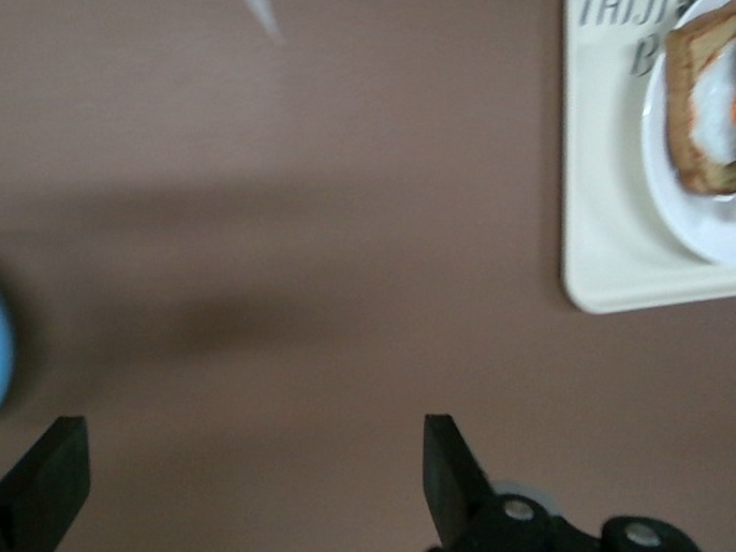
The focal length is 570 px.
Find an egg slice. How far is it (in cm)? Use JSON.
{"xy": [723, 92], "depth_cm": 38.3}
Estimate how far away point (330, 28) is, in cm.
38.0
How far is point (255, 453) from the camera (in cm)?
41.0
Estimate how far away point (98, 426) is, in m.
0.387
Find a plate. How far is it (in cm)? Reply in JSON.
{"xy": [717, 227], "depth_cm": 45.3}
